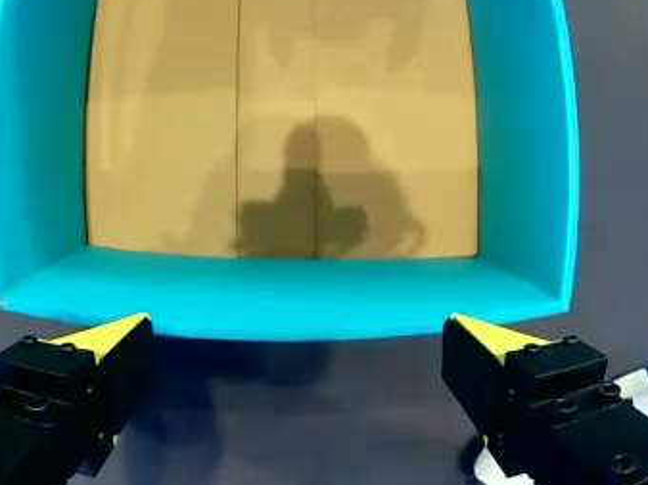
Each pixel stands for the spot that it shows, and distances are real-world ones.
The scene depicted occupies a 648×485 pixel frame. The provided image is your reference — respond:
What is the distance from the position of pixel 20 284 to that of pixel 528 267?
14.08 inches

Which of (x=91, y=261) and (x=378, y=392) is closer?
(x=91, y=261)

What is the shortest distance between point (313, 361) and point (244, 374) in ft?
0.217

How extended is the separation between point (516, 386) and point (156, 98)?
0.338 m

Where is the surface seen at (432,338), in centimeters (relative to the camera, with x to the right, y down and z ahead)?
(10.3, 9.4, 37.3)

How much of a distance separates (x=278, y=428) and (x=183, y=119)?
1.016 feet

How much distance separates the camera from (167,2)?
29.6 cm

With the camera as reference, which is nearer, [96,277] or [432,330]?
[432,330]

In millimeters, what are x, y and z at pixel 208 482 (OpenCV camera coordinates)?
(-124, 280, 393)

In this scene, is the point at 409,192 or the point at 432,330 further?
the point at 409,192

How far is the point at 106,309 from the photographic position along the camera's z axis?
216mm

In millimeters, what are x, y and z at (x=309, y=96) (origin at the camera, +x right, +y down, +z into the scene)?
(-11, -120, 322)

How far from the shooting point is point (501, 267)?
0.310m

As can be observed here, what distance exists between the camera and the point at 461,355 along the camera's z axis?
0.337 ft

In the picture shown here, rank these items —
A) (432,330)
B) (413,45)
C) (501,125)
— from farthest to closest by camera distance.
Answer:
(413,45)
(501,125)
(432,330)

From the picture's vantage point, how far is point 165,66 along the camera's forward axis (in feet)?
1.009

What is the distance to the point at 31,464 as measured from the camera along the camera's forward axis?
0.155 feet

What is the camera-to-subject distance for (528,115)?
9.81 inches

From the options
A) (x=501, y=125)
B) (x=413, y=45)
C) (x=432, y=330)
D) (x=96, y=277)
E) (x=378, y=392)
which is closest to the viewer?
(x=432, y=330)

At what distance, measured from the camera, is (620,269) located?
0.380 m

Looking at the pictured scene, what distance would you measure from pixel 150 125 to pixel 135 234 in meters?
0.098

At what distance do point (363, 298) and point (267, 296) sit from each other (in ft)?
0.201

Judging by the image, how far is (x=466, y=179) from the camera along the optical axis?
34.3cm
